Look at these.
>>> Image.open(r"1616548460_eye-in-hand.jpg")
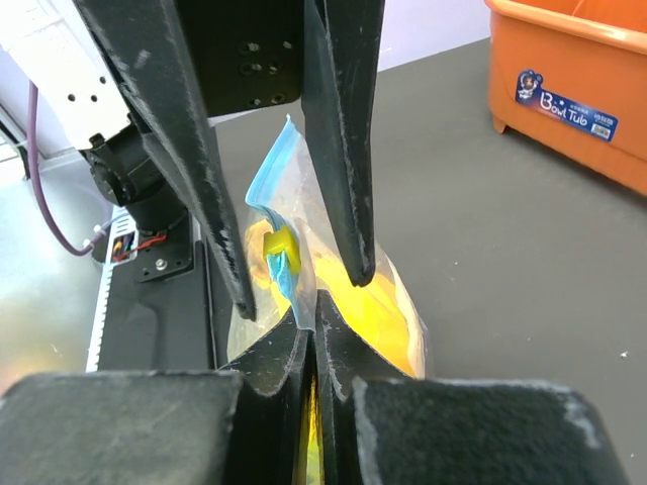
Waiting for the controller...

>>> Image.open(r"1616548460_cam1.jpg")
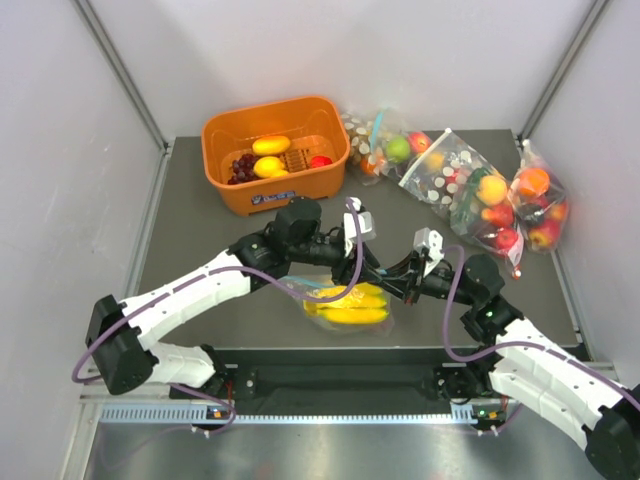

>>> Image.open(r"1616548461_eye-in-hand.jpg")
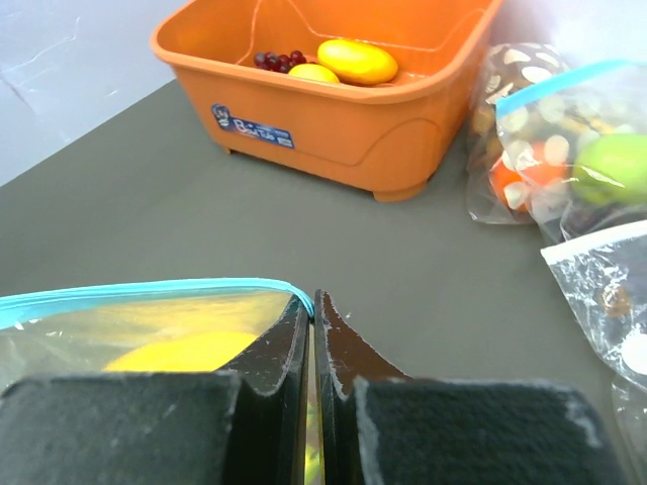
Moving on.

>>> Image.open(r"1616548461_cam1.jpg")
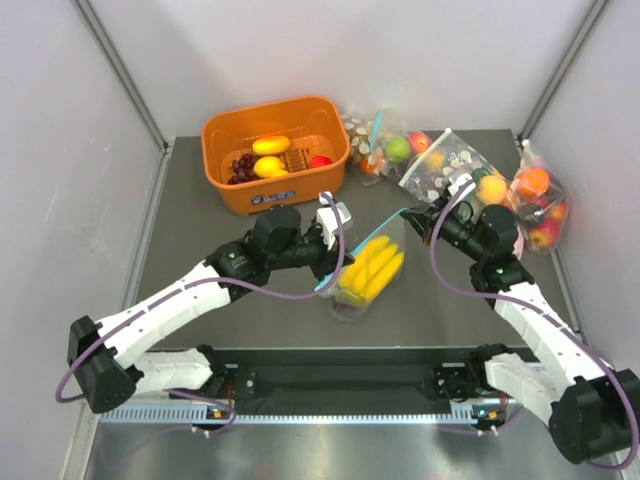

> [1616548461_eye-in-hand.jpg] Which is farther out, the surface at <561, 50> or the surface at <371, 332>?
the surface at <561, 50>
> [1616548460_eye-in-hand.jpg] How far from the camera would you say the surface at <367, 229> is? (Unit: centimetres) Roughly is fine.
11 cm
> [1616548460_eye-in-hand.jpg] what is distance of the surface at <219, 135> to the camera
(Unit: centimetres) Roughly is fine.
67 cm
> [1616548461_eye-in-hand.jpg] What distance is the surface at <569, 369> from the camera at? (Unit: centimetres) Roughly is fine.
34 cm
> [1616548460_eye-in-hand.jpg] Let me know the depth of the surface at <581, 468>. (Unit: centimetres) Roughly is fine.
3 cm
